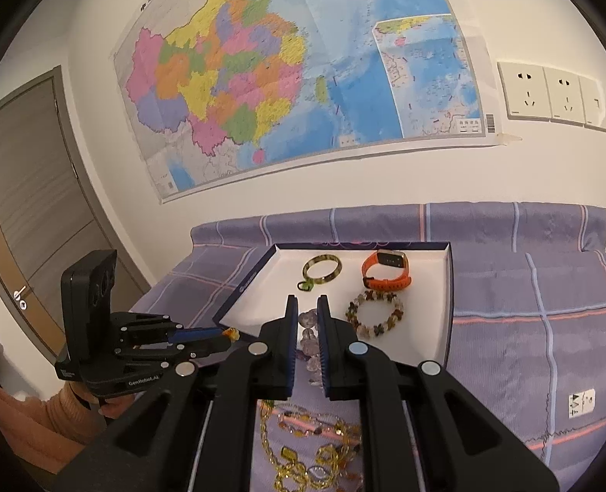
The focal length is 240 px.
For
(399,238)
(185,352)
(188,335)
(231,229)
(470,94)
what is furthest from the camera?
(231,229)

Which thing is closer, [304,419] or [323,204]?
[304,419]

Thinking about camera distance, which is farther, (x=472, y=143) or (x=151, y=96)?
(x=151, y=96)

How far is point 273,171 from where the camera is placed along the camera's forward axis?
0.462 metres

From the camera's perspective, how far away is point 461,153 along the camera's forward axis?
0.282 m

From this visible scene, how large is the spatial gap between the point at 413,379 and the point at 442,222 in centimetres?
34.4

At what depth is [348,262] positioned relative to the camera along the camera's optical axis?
36.6 cm

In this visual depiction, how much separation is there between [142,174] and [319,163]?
723 millimetres

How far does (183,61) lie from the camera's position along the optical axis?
1.210 feet

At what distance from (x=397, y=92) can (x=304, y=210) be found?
293 mm

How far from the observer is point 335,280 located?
0.343 meters

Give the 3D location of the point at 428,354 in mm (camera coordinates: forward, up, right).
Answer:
(200, -113, 129)

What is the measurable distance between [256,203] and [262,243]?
3.83 inches

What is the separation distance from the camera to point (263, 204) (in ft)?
1.745

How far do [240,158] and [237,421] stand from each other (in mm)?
508

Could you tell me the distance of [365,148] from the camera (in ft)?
1.158

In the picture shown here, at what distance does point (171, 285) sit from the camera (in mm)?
492

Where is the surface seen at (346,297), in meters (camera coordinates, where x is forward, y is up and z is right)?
(0.310, -0.069, 0.059)

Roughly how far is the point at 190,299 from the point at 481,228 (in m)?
0.546

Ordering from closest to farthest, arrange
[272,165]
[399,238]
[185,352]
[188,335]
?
[185,352] < [188,335] < [399,238] < [272,165]

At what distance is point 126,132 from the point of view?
62.7cm

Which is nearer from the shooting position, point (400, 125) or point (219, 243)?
point (400, 125)

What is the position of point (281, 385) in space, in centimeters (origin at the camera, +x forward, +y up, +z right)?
(6.3, -4.3, -0.7)
